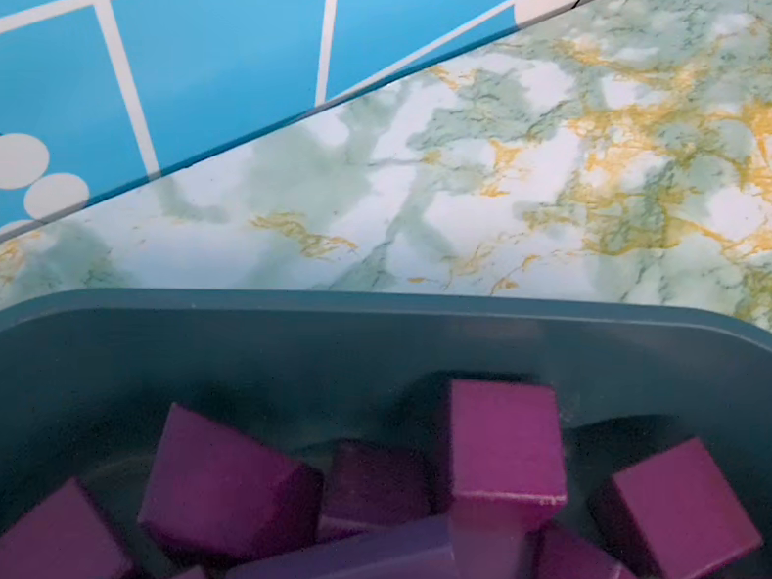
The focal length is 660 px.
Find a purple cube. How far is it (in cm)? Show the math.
Position in the image: (228, 505)
Edges: (151, 470), (315, 527)
Apparent size = √((315 − 151)² + (527 − 470)²) = 174 px
Actual size ≈ 4.8 cm
Distance from the camera = focal length × actual size / apparent size = 660 × 4.8 / 174 = 18.2 cm
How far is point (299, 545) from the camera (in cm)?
18.0
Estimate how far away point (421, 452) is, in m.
0.205
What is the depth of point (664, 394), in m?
0.190
